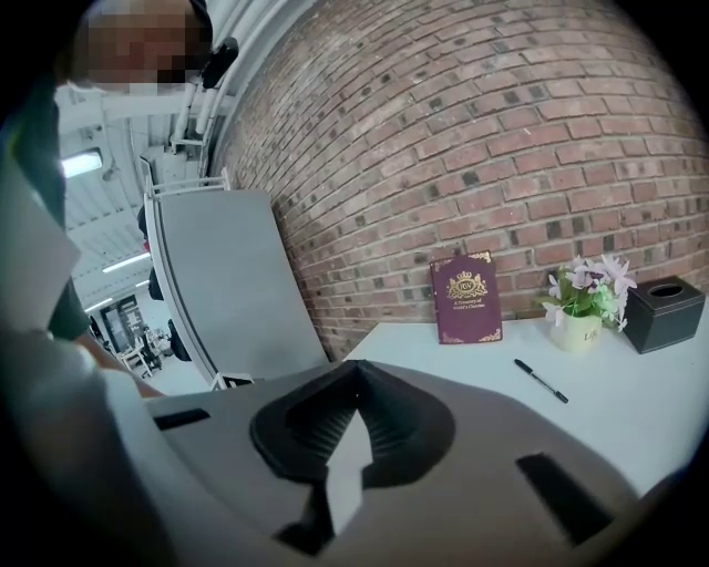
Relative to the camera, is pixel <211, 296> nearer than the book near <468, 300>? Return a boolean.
False
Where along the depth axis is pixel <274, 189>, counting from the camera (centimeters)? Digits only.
79.9
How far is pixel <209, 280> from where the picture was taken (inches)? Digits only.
20.1
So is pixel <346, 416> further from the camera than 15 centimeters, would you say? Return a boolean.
False
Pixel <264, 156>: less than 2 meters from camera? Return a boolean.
True
